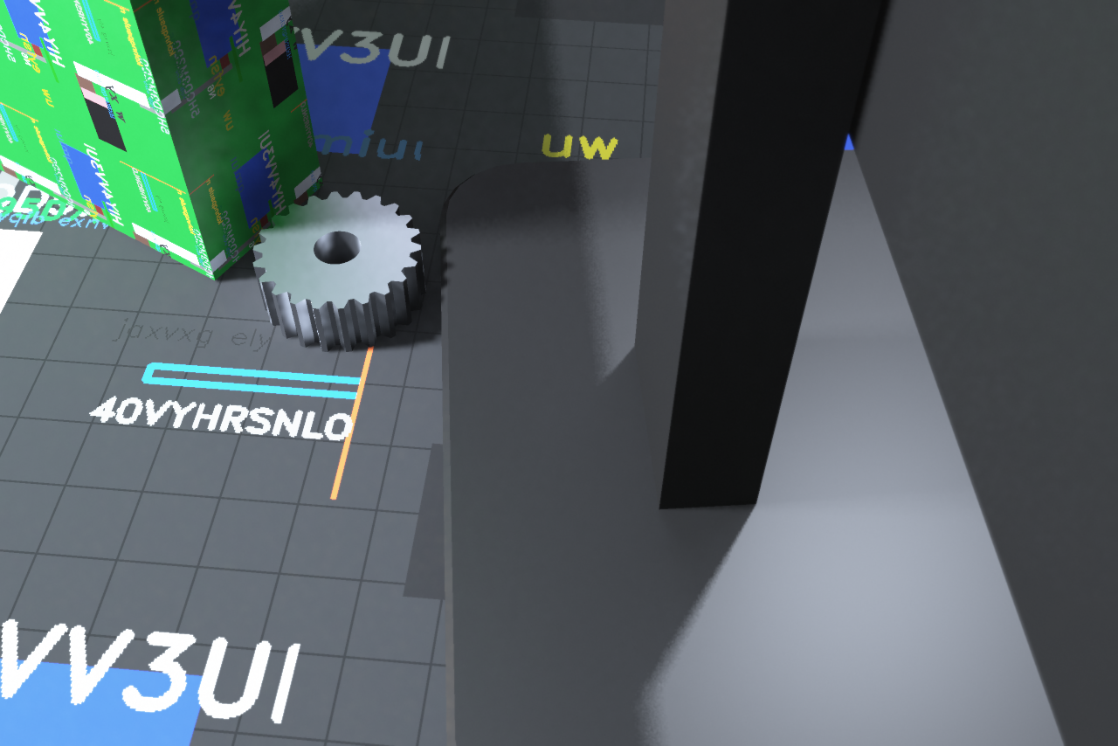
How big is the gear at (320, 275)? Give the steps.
True size: about 4.8 cm
Endpoints: (259, 287), (422, 256)
Size in pixels = sqrt((422 - 259)^2 + (287 - 256)^2) = 166 px
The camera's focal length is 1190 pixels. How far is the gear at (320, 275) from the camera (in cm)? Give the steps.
Distance = focal length * true size / size in pixels = 1190 * 4.8 / 166 = 34.4 cm
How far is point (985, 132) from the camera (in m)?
0.157
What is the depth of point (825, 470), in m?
0.310
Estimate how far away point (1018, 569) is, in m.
0.154
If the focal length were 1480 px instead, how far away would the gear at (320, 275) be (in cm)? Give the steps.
Distance = focal length * true size / size in pixels = 1480 * 4.8 / 166 = 42.8 cm
